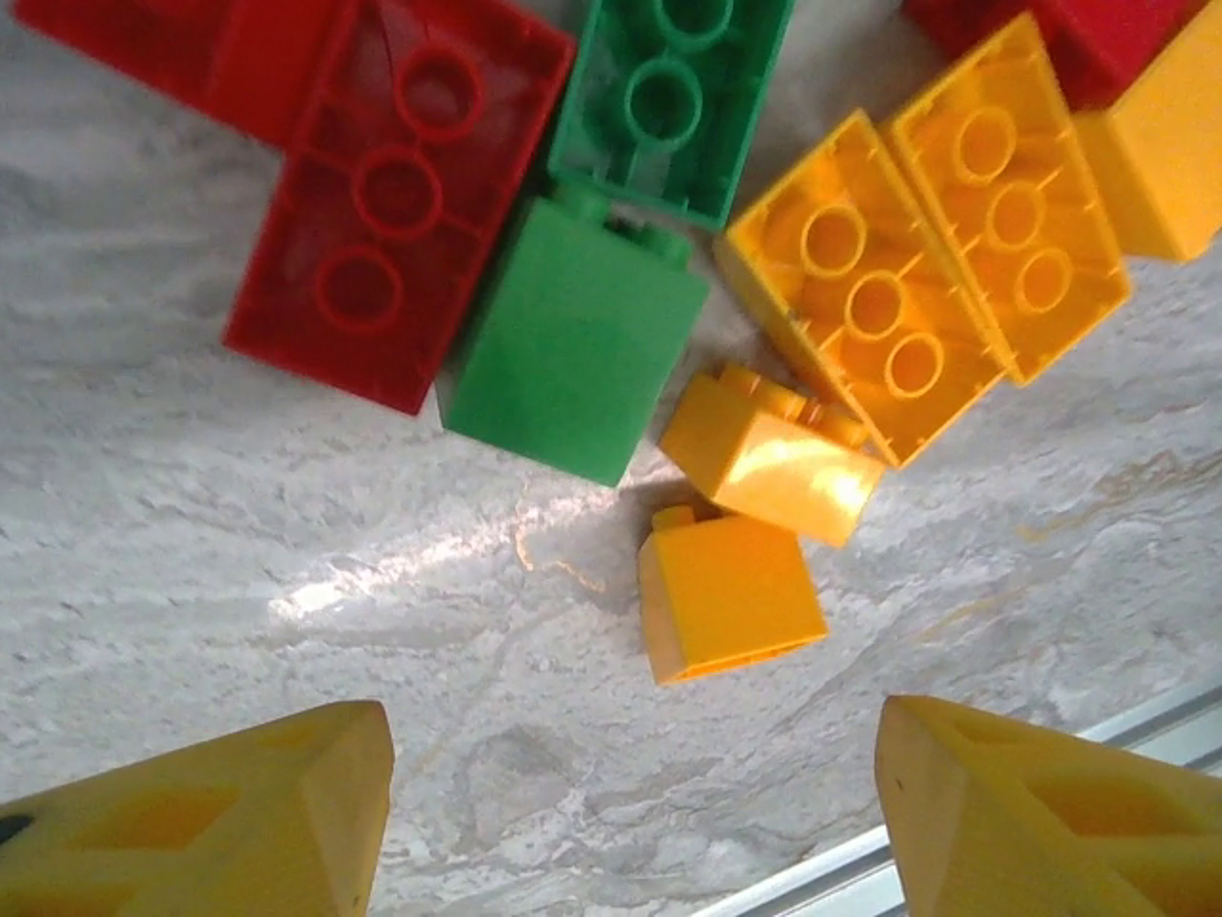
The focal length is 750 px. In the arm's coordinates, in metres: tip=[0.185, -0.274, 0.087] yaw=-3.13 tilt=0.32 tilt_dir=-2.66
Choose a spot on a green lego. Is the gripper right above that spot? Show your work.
Green lego: pixel (575, 342)
Going straight down, the gripper lands at: (531, 523)
Offset right in the picture: about 0.004 m
Offset up in the picture: about 0.044 m
Picture right, in the arm's axes = (cos(yaw), sin(yaw)) = (cos(-3.13), sin(-3.13)) = (-1.000, -0.012)
Picture up, in the arm's axes = (-sin(yaw), cos(yaw)) = (0.012, -1.000)
Move = offset right * picture right + offset up * picture up = 0.004 * (-1.000, -0.012) + 0.044 * (0.012, -1.000) = (-0.003, -0.044) m
Target = tip + move = (0.185, -0.274) + (-0.003, -0.044) = (0.182, -0.318) m
Length of the move = sqrt((-0.003)^2 + (-0.044)^2) = 0.044 m
Lined up (within 0.02 m)? 0.044 >= 0.02, so no
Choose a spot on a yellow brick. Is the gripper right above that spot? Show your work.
Yellow brick: pixel (1152, 148)
Going straight down, the gripper lands at: (531, 523)
Offset right in the picture: about 0.112 m
Offset up in the picture: about 0.075 m
Picture right, in the arm's axes = (cos(yaw), sin(yaw)) = (cos(-3.13), sin(-3.13)) = (-1.000, -0.012)
Picture up, in the arm's axes = (-sin(yaw), cos(yaw)) = (0.012, -1.000)
Move = offset right * picture right + offset up * picture up = 0.112 * (-1.000, -0.012) + 0.075 * (0.012, -1.000) = (-0.111, -0.076) m
Target = tip + move = (0.185, -0.274) + (-0.111, -0.076) = (0.074, -0.350) m
Length of the move = sqrt((-0.111)^2 + (-0.076)^2) = 0.135 m
Lined up (within 0.02 m)? 0.135 >= 0.02, so no
